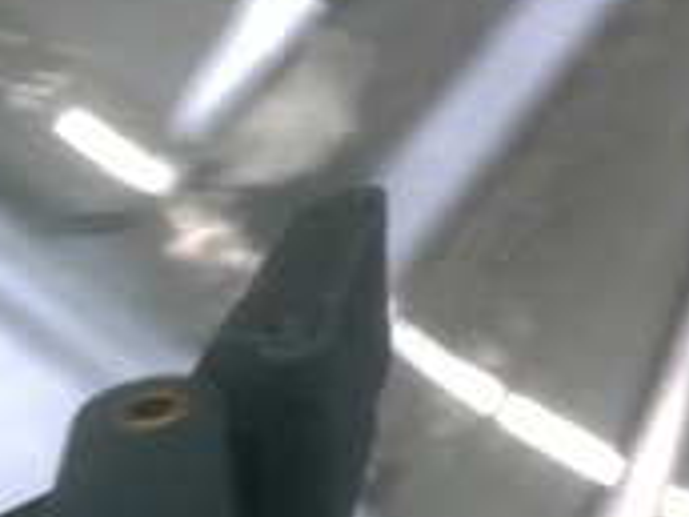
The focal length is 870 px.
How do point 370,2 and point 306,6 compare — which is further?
point 306,6

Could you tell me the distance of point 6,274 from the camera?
9.48 inches

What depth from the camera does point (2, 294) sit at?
239 millimetres

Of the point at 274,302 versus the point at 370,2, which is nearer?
the point at 274,302

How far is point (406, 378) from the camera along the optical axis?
21.6 centimetres

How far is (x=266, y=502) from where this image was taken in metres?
0.075

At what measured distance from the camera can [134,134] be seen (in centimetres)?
25.2

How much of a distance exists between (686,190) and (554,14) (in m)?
0.069

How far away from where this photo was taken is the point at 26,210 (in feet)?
0.809

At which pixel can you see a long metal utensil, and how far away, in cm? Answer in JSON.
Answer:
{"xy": [686, 378], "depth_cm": 20.5}

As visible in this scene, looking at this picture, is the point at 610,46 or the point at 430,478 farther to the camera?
the point at 610,46

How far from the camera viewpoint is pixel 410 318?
22.2 centimetres

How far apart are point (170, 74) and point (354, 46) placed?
0.207 ft

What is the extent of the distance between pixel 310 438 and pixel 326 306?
1.1 cm

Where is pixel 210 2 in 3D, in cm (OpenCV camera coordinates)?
(-3.9, -7.8, 26.8)

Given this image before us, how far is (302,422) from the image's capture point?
73 millimetres

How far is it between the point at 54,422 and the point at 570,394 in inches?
4.85

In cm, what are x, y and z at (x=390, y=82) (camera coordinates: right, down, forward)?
(1.3, -4.7, 23.1)
